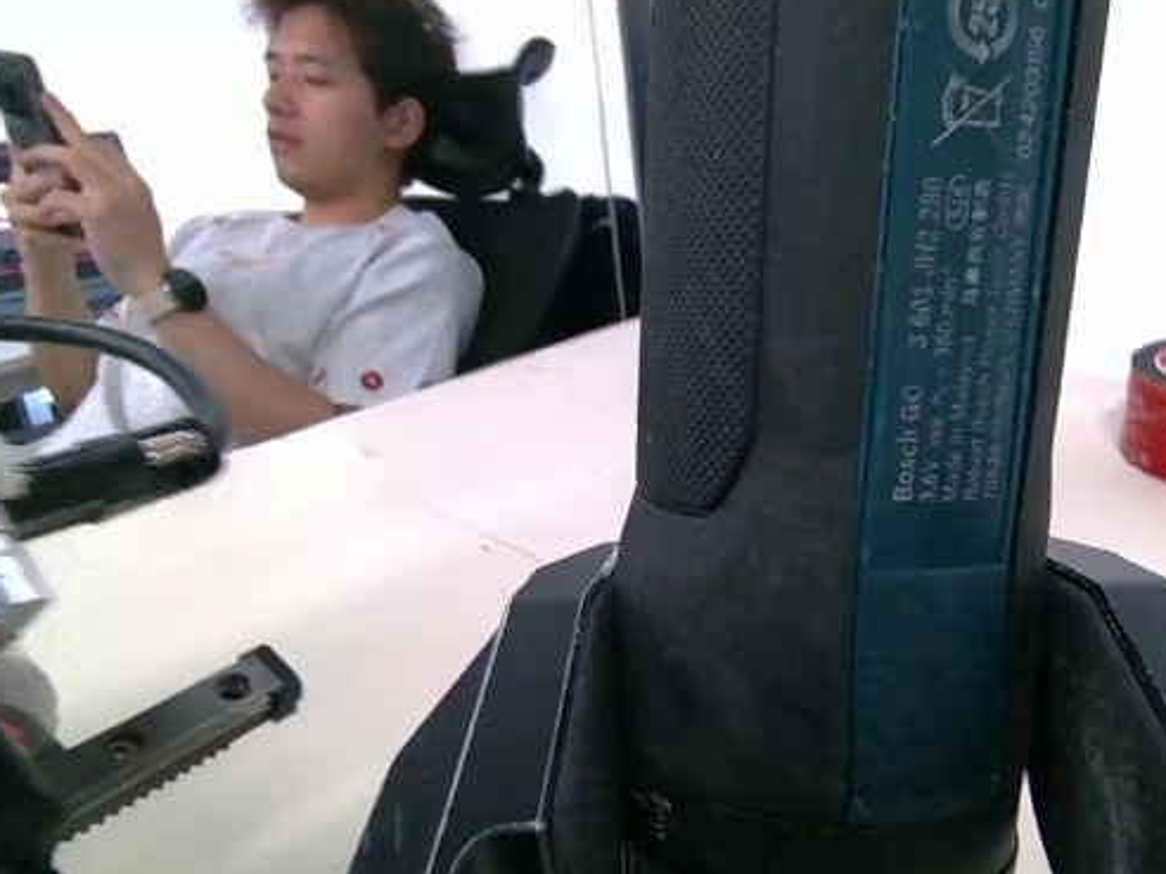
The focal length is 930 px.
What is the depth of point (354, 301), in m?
0.931
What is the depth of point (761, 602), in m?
0.072
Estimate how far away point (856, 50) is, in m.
0.061
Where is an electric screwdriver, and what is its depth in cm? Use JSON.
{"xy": [868, 136], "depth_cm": 6.3}
